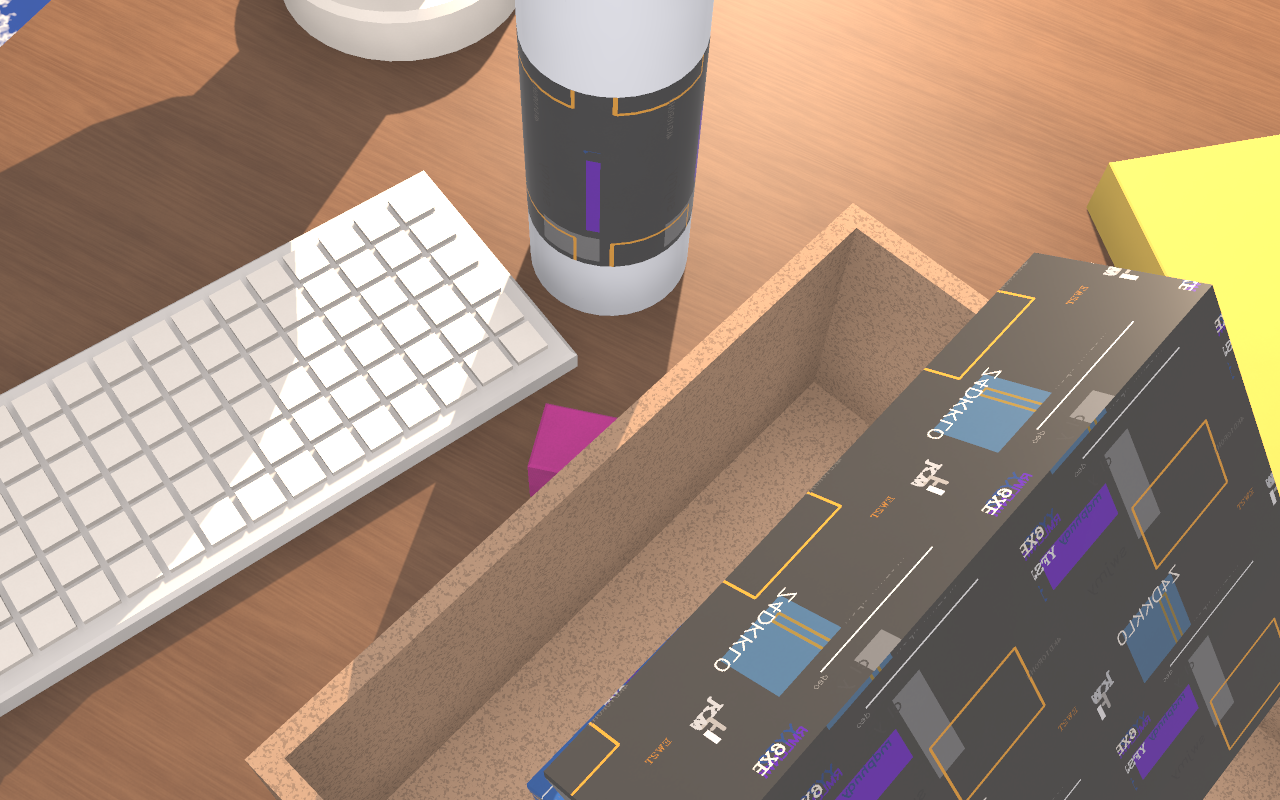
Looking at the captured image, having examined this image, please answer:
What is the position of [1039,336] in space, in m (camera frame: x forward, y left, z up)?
(0.392, -0.113, 0.018)

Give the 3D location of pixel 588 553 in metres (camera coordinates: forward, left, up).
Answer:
(0.535, 0.020, -0.059)

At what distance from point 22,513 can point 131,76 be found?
0.258 meters

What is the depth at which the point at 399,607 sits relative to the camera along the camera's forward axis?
1.898 ft

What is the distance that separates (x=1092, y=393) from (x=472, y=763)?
29.5cm

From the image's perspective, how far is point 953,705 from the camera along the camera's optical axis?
351mm

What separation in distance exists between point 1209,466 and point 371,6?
0.479m

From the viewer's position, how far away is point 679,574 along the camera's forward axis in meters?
0.587

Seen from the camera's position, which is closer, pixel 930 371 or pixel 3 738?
pixel 930 371

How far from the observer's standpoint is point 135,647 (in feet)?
1.858

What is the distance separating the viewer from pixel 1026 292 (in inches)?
16.11

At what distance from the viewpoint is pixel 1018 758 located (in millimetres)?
373

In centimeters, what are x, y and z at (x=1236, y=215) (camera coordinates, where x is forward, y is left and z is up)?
(65.0, -27.9, 8.6)

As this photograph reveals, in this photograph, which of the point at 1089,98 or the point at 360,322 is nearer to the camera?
the point at 360,322

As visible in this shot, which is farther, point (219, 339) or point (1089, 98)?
point (1089, 98)

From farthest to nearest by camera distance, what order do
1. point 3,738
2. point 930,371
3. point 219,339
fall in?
point 219,339, point 3,738, point 930,371

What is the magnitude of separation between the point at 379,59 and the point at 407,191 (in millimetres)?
100

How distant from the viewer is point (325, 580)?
22.97 inches

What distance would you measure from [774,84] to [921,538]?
0.424m

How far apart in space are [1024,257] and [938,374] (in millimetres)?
302

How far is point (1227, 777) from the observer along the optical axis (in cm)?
55.1

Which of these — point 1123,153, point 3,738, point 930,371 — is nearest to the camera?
point 930,371

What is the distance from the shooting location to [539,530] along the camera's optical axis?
0.474 meters
